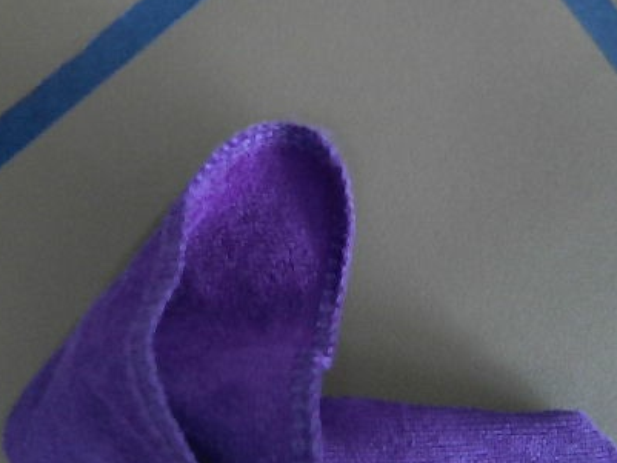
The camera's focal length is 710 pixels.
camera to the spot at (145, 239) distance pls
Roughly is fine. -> 19 cm
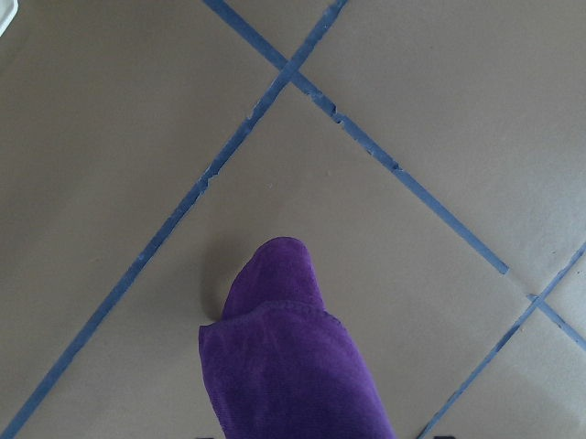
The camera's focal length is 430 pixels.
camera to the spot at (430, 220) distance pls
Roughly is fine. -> 41 cm
